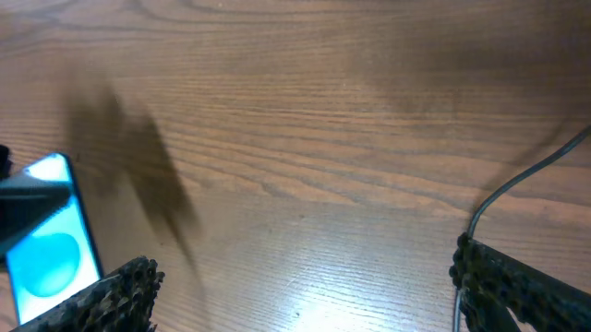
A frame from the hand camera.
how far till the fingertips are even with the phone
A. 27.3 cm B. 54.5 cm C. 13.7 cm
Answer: C
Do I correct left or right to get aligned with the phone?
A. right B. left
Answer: B
